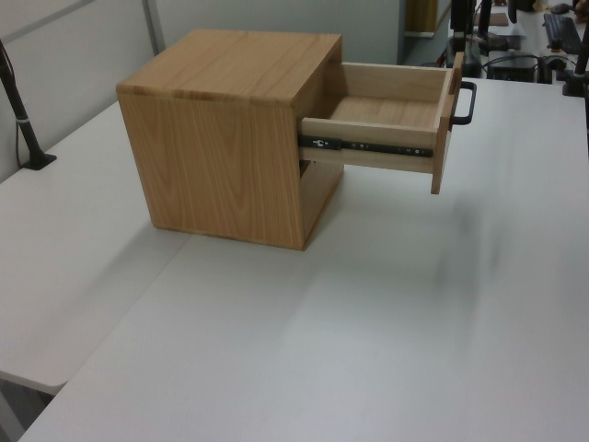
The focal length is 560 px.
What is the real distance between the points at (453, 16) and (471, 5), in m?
0.05
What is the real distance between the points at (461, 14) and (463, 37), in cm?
5.2
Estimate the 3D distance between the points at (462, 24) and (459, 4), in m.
0.03
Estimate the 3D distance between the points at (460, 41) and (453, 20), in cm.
4.7
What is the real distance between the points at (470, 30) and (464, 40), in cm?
9.4
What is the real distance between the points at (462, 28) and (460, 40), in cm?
3.2
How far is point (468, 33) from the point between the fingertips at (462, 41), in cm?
4.4
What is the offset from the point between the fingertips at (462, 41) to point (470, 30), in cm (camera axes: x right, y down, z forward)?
2.3, -2.9, 2.5
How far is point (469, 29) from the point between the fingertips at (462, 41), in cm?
4.5
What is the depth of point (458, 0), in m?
0.95
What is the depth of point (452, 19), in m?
0.97
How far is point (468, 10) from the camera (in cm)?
98.5
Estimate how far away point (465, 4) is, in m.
0.95
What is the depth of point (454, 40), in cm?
101.1
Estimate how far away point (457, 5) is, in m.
0.96
